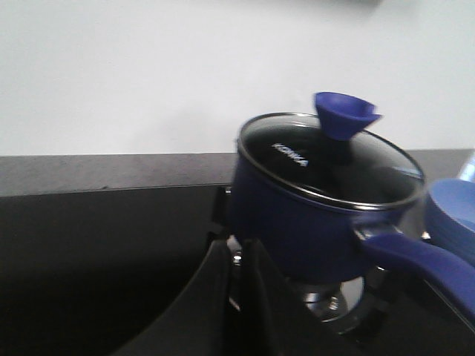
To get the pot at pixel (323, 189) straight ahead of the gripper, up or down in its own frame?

Down

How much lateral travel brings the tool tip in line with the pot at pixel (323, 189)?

Right 2.5 in

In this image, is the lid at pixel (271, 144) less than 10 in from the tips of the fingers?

Yes

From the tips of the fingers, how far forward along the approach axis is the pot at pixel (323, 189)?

5.6 in

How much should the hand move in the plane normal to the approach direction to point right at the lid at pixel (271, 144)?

Right 1.2 in / down 0.9 in

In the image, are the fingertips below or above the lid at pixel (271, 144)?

Below

